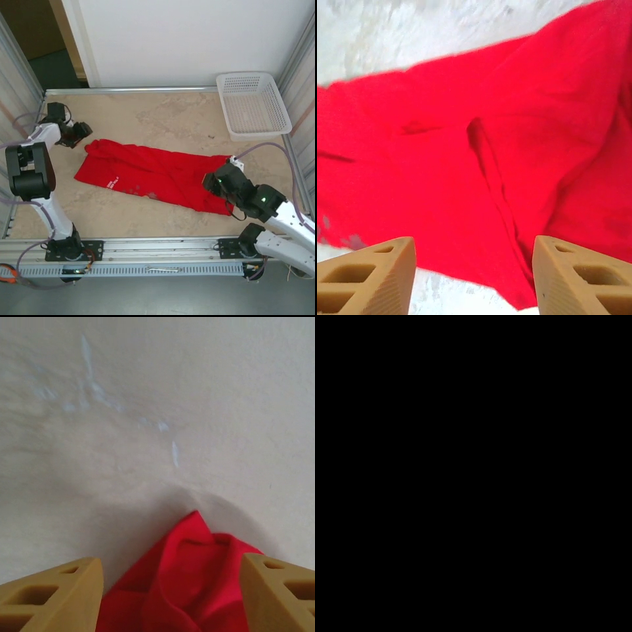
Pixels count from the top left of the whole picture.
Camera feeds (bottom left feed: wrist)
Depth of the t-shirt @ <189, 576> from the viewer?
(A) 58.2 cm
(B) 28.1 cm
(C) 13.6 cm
C
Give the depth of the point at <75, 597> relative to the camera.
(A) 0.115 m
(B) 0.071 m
B
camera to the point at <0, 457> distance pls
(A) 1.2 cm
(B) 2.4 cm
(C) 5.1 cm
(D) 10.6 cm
D
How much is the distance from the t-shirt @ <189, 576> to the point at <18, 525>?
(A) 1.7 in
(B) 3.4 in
B
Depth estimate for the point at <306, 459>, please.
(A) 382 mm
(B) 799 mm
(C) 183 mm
C
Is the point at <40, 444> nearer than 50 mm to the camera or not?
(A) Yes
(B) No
B
